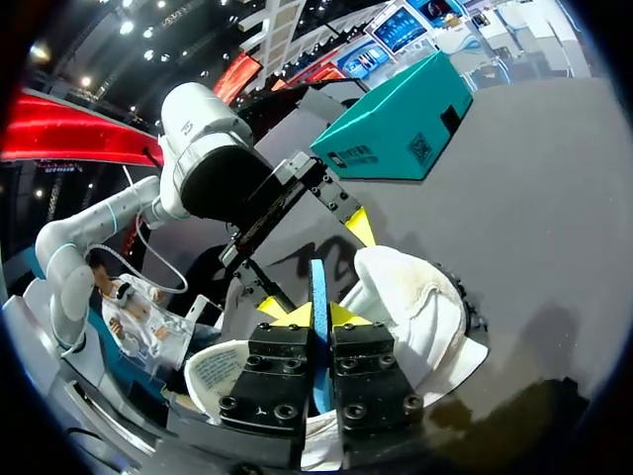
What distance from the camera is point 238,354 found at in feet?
0.34

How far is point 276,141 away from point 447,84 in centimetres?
230.7

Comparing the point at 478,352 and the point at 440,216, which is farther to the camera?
the point at 440,216

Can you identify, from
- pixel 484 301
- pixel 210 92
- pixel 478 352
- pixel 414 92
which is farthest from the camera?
pixel 414 92

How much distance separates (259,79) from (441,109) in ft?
25.09

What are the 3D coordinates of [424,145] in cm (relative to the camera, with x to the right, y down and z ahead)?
(17.7, -13.8, 29.9)

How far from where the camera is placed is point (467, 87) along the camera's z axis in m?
0.31

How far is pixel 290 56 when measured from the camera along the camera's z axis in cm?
573.9

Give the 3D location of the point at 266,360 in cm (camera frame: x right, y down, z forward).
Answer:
(-2.1, 5.3, 7.0)

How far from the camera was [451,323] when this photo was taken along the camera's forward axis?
3.49 inches

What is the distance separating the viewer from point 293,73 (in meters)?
5.96

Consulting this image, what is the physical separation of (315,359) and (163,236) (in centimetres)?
282.4

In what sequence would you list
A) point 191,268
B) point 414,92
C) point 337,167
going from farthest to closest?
point 191,268 > point 337,167 > point 414,92

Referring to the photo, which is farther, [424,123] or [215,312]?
[215,312]

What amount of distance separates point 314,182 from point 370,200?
0.26m

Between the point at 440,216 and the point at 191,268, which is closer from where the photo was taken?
the point at 440,216

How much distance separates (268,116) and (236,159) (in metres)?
2.58

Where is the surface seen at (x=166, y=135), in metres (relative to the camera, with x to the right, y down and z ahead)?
(-0.219, -0.135, 0.222)

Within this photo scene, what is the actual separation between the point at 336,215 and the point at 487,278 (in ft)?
0.49

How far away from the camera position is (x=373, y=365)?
6.7 cm

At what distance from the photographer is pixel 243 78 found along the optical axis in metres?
5.24

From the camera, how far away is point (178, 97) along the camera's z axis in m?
0.21

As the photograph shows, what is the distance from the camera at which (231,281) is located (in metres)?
0.87
